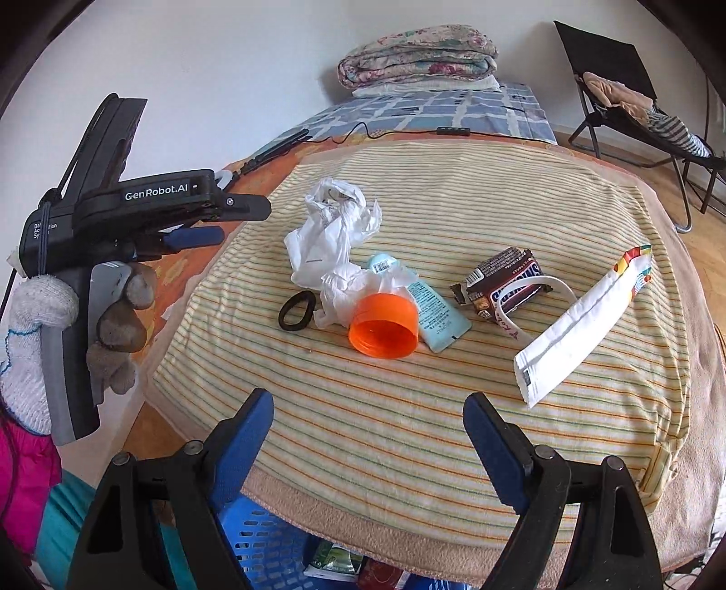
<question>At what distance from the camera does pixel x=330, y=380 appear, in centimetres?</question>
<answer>20.6</answer>
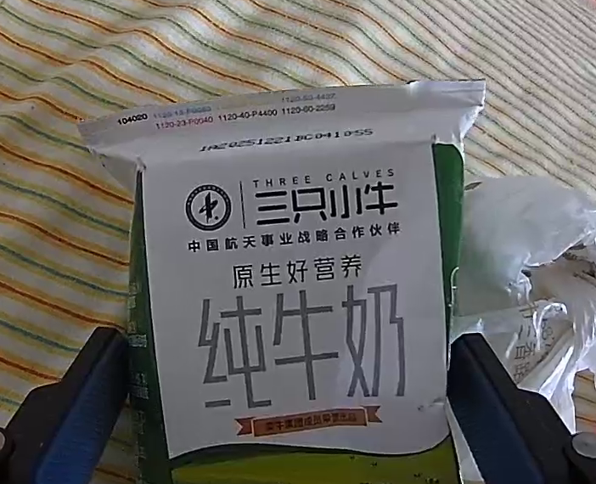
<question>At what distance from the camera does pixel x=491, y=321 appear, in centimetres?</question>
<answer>13.4</answer>
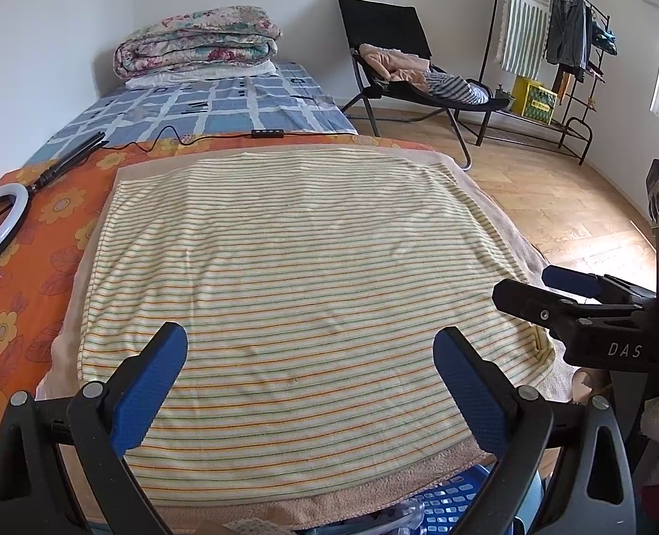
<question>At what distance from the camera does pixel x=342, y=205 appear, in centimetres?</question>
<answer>41.9</answer>
